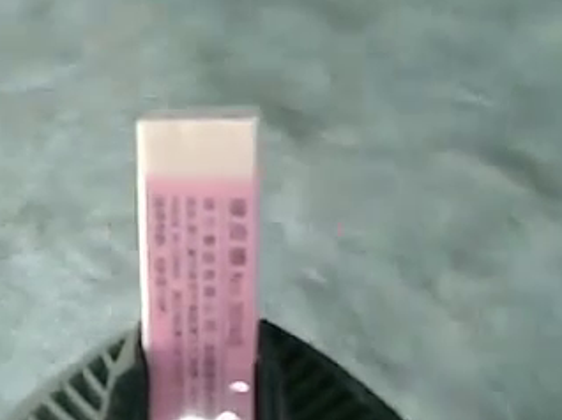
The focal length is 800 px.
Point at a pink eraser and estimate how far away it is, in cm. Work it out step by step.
Position in the image: (197, 286)
Edge pixels: (143, 321), (259, 318)
Size in pixels = sqrt((259 - 143)^2 + (321 - 318)^2) = 116 px
Physical size ≈ 1.8 cm
Depth = focal length * physical size / size in pixels = 800 * 1.8 / 116 = 12.4 cm
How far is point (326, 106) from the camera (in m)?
0.210
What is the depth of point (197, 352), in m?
0.123
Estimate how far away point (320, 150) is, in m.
0.214
